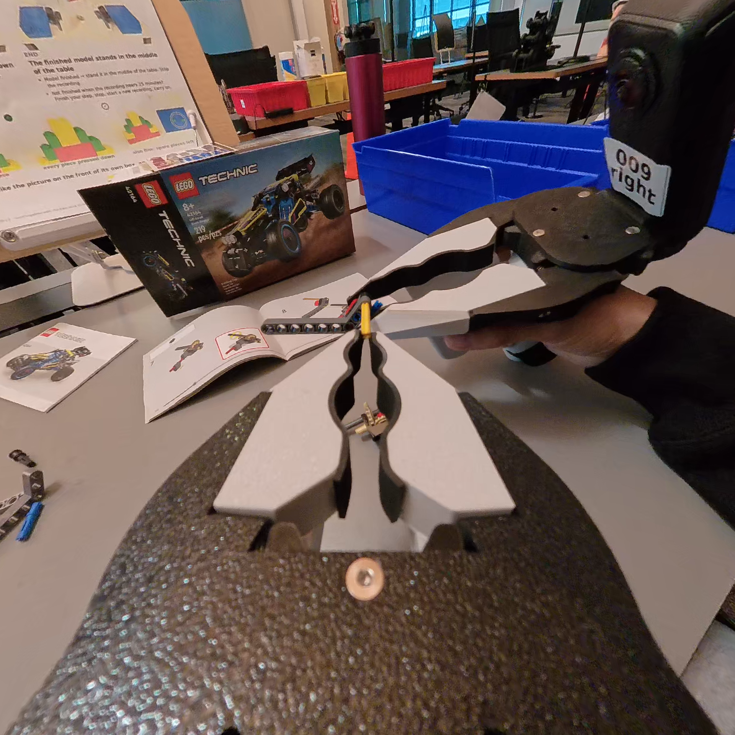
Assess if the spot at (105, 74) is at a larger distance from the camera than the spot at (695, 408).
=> Yes.
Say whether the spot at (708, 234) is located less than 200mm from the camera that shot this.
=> No.
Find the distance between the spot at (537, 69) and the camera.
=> 2442mm.
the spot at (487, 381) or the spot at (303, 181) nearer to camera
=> The spot at (487, 381).
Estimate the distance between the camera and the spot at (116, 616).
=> 49mm.
